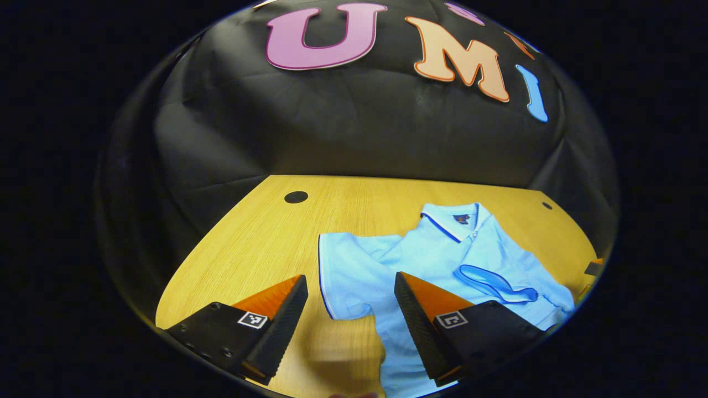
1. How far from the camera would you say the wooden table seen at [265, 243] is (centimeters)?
about 23.2 centimeters
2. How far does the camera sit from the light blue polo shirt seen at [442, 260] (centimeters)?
about 20.9 centimeters
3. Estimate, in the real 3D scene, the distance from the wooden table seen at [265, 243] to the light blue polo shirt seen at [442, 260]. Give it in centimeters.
about 25.3 centimeters
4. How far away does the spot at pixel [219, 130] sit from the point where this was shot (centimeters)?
about 34.6 centimeters
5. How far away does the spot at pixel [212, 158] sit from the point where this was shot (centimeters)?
about 37.9 centimeters
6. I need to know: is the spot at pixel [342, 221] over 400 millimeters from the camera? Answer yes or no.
no
